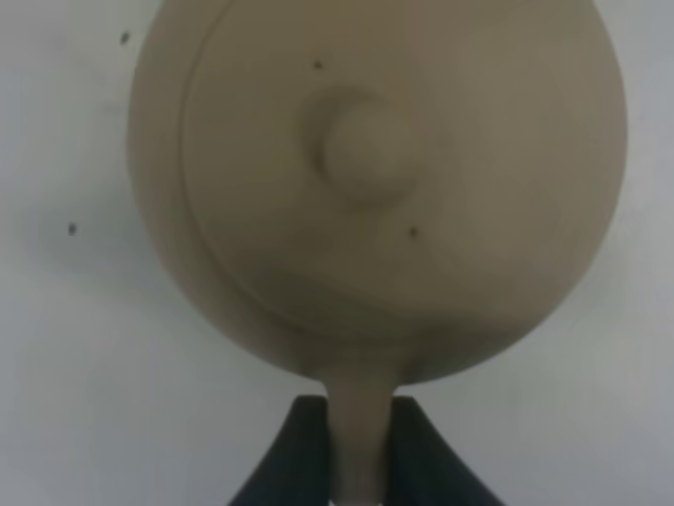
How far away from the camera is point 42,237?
0.20 m

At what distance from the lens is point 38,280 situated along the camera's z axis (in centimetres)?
20.0

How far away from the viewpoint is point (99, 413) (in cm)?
21.6

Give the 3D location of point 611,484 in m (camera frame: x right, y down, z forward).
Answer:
(0.084, 0.071, 0.196)

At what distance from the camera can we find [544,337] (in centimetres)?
18.5

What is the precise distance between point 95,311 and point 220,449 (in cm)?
6.0

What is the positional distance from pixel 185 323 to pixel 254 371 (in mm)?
26

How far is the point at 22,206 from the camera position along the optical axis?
0.19 metres

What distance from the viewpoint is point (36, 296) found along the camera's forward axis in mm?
202

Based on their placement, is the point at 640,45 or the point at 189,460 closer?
the point at 640,45

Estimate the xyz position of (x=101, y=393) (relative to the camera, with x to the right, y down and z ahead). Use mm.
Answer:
(-77, 47, 214)

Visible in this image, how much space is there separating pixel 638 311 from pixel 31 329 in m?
0.18

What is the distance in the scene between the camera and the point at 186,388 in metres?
0.21

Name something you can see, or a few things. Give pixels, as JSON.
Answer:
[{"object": "brown teapot", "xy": [363, 158]}]

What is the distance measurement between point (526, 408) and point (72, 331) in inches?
5.62

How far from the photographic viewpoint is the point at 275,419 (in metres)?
0.20
